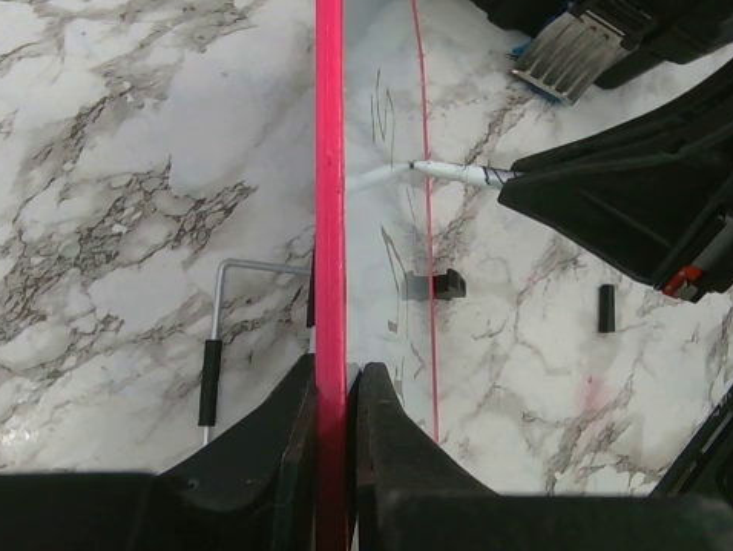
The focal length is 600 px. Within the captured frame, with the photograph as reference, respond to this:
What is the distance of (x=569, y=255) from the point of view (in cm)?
50.1

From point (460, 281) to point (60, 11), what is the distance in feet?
1.025

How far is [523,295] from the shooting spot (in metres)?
0.474

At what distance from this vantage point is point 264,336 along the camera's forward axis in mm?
386

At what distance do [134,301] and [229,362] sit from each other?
68 millimetres

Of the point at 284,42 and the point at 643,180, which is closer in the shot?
the point at 643,180

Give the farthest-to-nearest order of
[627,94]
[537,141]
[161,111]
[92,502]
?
[627,94], [537,141], [161,111], [92,502]

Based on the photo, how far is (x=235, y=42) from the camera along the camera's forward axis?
42.2 centimetres

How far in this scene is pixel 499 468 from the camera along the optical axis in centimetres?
43.4

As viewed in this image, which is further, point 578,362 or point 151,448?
point 578,362

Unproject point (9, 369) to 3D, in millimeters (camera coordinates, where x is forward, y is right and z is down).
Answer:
(327, -198, 52)

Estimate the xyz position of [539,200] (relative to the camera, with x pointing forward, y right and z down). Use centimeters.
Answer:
(28.1, 8.0, -3.5)

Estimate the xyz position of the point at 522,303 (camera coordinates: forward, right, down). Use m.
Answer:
(0.472, 0.122, 0.022)

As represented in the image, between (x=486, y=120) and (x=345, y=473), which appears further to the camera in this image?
(x=486, y=120)

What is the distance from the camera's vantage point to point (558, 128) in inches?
20.68

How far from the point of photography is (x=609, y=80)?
539mm

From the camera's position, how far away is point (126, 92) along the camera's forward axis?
38.4 centimetres

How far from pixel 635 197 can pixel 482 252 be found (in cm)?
21.3

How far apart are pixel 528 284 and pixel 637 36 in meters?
0.202

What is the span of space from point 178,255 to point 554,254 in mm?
297

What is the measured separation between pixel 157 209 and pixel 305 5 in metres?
0.194

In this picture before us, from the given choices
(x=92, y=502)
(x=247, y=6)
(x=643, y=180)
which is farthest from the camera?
(x=247, y=6)

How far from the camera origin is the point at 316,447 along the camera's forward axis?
0.362ft
